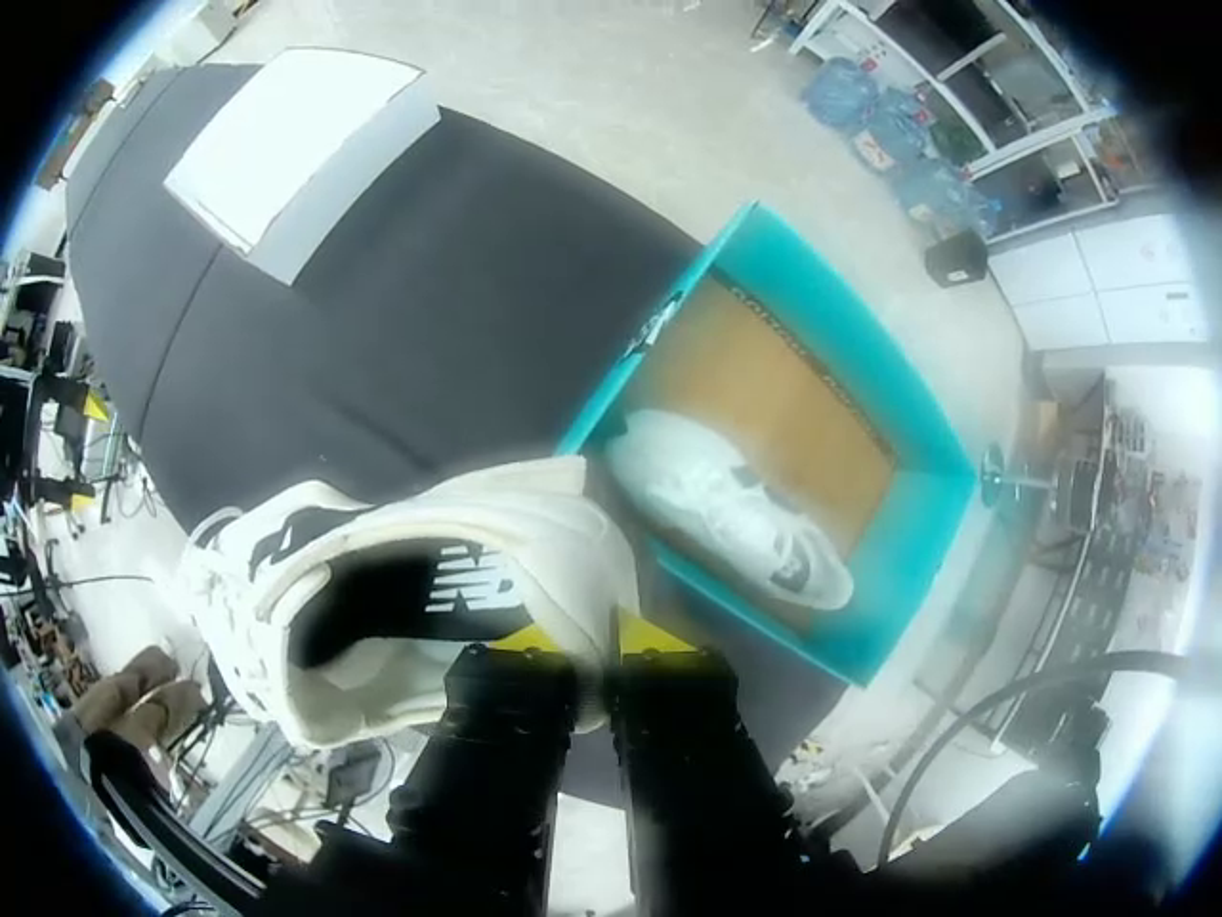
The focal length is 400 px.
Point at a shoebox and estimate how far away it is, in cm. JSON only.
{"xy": [760, 348], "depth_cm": 41.7}
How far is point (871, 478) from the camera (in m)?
0.454
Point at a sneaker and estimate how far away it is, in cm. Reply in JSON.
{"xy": [684, 476], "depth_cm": 36.8}
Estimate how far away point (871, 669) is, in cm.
32.3
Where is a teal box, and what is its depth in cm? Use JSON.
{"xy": [757, 253], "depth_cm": 31.9}
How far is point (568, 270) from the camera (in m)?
0.393
